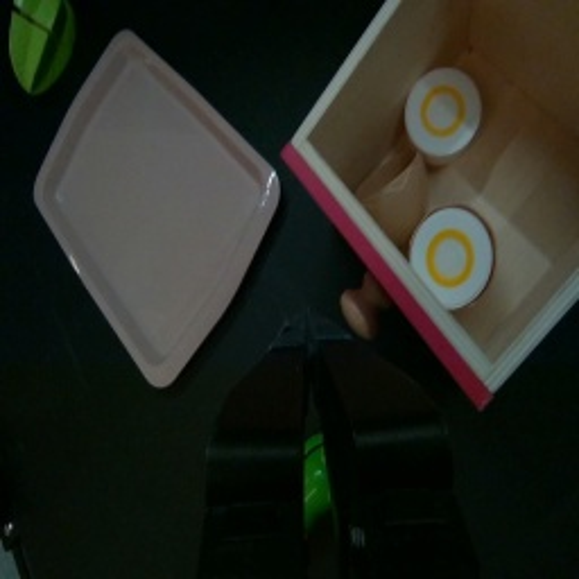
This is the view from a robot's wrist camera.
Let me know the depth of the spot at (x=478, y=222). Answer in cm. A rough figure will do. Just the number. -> 17
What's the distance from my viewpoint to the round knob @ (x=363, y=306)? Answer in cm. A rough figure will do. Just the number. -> 17
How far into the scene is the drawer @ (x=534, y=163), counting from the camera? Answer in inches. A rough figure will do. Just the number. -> 7
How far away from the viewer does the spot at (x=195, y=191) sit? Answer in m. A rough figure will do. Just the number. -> 0.26
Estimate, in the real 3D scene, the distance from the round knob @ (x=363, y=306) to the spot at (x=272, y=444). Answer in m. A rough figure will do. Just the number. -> 0.10
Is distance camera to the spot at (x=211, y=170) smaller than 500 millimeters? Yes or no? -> yes
